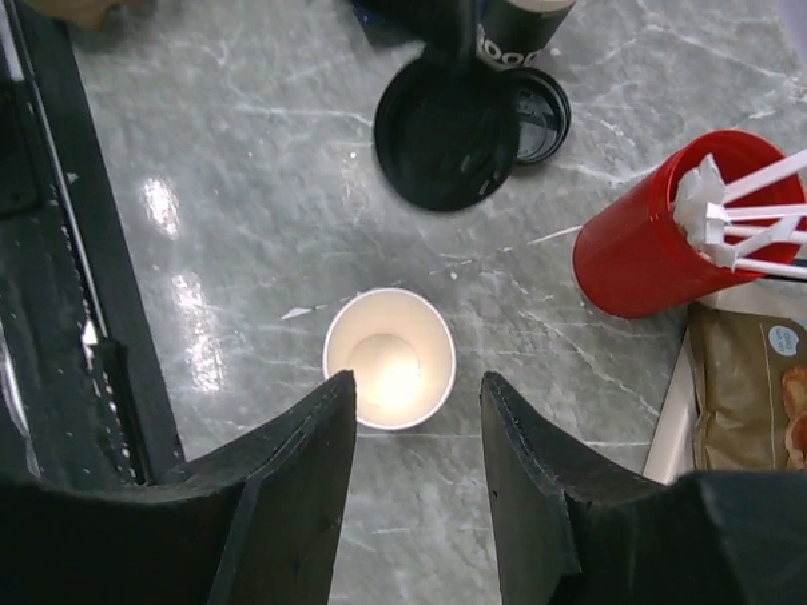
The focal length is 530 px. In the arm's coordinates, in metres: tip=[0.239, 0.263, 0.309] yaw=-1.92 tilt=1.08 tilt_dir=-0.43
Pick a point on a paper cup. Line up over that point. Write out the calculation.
Paper cup: at (390, 337)
Where the gripper would land: (384, 409)
Offset right in the picture ~ 0.004 m
Offset up in the picture ~ 0.060 m
Picture right, in the arm's axes = (cos(yaw), sin(yaw)) = (cos(-1.92), sin(-1.92)) = (-0.342, -0.940)
Picture up, in the arm's axes = (-sin(yaw), cos(yaw)) = (0.940, -0.342)
Move = offset right * picture right + offset up * picture up = 0.004 * (-0.342, -0.940) + 0.060 * (0.940, -0.342) = (0.055, -0.024) m
Goal = tip + move = (0.239, 0.263) + (0.055, -0.024) = (0.294, 0.239) m
Length of the move = sqrt(0.055**2 + (-0.024)**2) = 0.060 m
Already lined up (within 0.02 m)? 0.060 >= 0.02, so no
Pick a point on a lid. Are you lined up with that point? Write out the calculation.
Lid: at (446, 126)
Where the gripper would land: (384, 409)
Offset right in the picture ~ 0.028 m
Offset up in the picture ~ 0.161 m
Picture right, in the arm's axes = (cos(yaw), sin(yaw)) = (cos(-1.92), sin(-1.92)) = (-0.342, -0.940)
Picture up, in the arm's axes = (-sin(yaw), cos(yaw)) = (0.940, -0.342)
Move = offset right * picture right + offset up * picture up = 0.028 * (-0.342, -0.940) + 0.161 * (0.940, -0.342) = (0.142, -0.081) m
Goal = tip + move = (0.239, 0.263) + (0.142, -0.081) = (0.381, 0.182) m
Length of the move = sqrt(0.142**2 + (-0.081)**2) = 0.163 m
Lined up (within 0.02 m)? 0.163 >= 0.02, so no
